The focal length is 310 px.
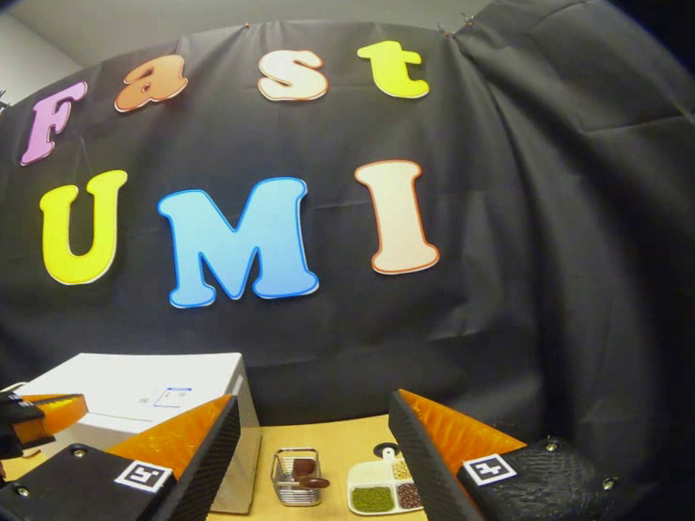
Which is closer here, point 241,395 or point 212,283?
point 241,395

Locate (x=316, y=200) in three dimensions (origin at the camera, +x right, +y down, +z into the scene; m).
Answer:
(-0.072, -0.162, 0.703)

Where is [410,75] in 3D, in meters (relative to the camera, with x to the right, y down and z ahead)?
(0.215, -0.644, 0.751)

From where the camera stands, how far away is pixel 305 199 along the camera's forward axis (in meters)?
0.698

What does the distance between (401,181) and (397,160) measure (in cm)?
6.6

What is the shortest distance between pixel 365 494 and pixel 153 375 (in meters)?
0.453

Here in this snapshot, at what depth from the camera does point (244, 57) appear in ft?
2.153

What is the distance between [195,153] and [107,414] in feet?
2.166

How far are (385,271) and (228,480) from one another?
590mm

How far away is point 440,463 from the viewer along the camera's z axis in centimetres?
7.6

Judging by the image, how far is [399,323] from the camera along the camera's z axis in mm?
717

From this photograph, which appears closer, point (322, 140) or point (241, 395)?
point (241, 395)

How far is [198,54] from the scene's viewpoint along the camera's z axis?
2.031 feet

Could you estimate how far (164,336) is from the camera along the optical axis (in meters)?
0.610

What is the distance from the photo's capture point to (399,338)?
28.15 inches

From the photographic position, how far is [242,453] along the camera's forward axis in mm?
388

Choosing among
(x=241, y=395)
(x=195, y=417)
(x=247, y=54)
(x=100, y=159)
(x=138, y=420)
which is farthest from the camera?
(x=247, y=54)

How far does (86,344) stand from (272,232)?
0.614m

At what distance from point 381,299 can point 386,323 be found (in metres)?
0.066

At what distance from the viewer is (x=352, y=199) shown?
0.719 meters

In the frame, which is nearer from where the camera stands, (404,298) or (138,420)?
(138,420)

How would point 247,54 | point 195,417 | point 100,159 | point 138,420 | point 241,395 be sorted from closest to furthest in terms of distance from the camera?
point 195,417, point 138,420, point 241,395, point 100,159, point 247,54

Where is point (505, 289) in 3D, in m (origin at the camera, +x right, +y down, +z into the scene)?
(0.417, 0.080, 0.710)
